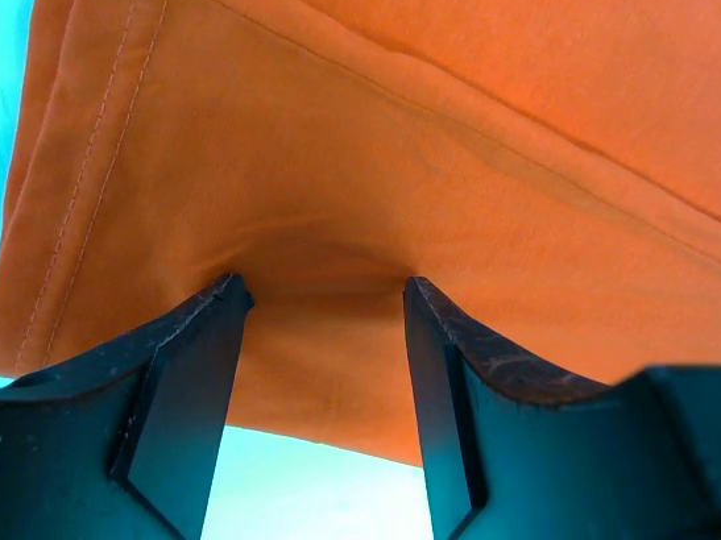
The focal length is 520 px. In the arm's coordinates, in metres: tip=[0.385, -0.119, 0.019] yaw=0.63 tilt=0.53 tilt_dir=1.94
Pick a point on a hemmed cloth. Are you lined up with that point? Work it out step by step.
Hemmed cloth: at (455, 81)
Where the gripper would land: (319, 281)
Error right in the picture ≈ 0.036 m
Error up in the picture ≈ 0.056 m
Picture right, in the arm's axes = (cos(yaw), sin(yaw)) = (cos(0.63), sin(0.63)) = (0.808, 0.589)
Picture up, in the arm's axes = (-sin(yaw), cos(yaw)) = (-0.589, 0.808)
Move = error right × picture right + error up × picture up = 0.036 × (0.808, 0.589) + 0.056 × (-0.589, 0.808) = (-0.004, 0.066) m
New position = tip + move = (0.385, -0.119) + (-0.004, 0.066) = (0.381, -0.053) m
Distance to move = √((-0.004)² + 0.066²) = 0.066 m
Lined up (within 0.02 m)? 0.066 ≥ 0.02, so no
